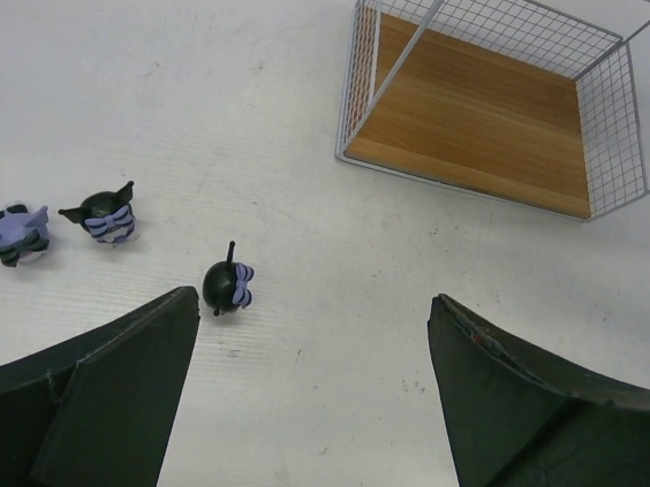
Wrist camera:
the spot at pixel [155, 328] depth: 4.5 in.
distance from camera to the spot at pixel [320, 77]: 18.1 in.
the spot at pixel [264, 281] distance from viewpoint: 14.9 in.
